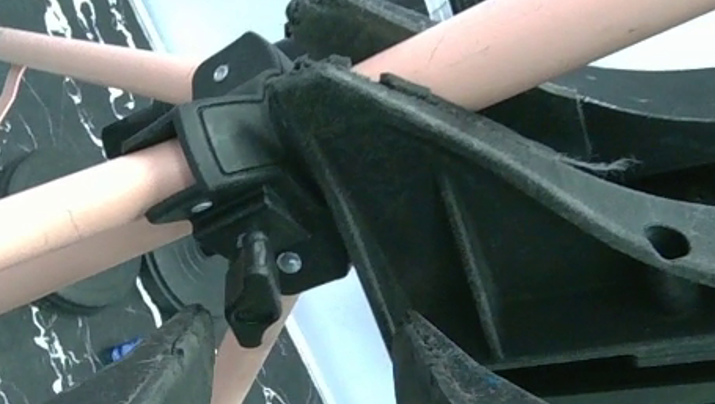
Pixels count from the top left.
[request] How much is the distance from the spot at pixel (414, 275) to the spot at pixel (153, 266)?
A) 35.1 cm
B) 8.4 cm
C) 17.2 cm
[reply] A
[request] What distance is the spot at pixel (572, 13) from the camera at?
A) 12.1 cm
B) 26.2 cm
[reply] A
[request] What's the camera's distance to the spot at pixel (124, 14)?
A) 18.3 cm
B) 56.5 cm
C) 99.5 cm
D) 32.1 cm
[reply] B
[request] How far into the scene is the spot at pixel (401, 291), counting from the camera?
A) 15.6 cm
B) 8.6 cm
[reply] A
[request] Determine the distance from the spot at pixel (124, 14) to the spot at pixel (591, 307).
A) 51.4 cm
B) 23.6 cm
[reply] A
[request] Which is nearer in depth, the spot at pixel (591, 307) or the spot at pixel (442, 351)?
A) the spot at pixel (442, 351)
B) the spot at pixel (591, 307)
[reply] A
